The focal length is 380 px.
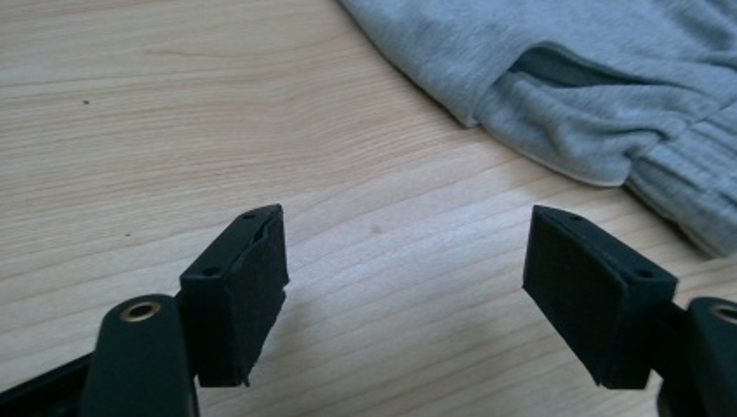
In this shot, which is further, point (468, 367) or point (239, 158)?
point (239, 158)

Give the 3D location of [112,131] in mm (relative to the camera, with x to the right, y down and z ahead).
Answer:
(-100, -30, 146)

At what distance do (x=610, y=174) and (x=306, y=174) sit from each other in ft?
0.362

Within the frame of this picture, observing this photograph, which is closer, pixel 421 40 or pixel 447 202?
pixel 447 202

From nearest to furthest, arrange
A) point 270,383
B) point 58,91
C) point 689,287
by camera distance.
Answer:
1. point 270,383
2. point 689,287
3. point 58,91

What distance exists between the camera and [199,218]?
0.128 m

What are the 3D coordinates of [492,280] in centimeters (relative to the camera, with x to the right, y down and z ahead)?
(4.0, 2.3, 12.2)

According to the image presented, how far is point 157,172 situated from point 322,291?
76 mm

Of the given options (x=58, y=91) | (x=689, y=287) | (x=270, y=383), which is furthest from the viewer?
(x=58, y=91)

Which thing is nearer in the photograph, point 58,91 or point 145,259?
point 145,259

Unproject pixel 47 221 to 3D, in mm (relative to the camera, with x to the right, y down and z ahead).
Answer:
(-107, 4, 125)

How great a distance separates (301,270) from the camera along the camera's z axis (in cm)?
12.1

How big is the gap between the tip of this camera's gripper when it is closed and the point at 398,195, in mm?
27

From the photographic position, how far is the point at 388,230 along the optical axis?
0.129 meters

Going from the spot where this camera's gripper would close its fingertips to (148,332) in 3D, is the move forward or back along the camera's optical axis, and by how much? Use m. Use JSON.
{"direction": "back", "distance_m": 0.054}

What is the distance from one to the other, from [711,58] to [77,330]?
0.281 m

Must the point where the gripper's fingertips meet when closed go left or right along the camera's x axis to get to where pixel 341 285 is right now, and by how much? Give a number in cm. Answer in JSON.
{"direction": "left", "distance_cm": 1.8}

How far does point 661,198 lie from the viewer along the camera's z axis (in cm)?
13.3

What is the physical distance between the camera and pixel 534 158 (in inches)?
5.82

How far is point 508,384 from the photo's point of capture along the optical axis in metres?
0.106

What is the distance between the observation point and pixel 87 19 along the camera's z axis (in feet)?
0.590

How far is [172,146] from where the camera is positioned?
14.3 cm

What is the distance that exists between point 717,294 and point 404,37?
0.147 metres

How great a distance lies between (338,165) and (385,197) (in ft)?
0.072

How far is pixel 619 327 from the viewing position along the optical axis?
0.221ft

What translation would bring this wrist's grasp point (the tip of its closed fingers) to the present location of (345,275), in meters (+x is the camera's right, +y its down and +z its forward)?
(-0.017, 0.014, 0.007)
